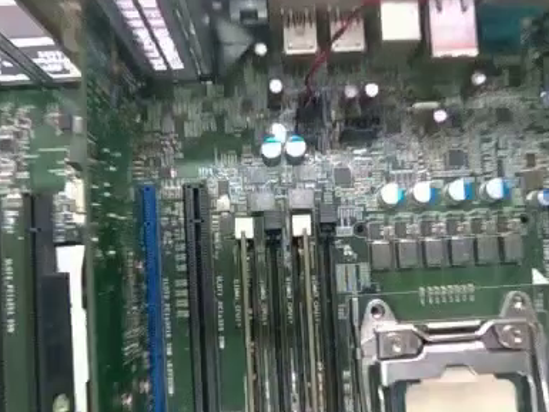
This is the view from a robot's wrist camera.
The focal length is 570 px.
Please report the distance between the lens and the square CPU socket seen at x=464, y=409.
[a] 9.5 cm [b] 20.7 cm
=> b
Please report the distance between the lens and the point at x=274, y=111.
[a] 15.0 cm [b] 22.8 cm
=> b
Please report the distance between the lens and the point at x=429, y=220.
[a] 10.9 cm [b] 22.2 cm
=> b
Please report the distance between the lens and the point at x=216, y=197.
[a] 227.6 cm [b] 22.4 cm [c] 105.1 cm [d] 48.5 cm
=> b
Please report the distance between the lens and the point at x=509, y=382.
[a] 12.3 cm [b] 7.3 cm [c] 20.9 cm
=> c
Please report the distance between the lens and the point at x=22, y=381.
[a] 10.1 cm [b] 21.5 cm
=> b
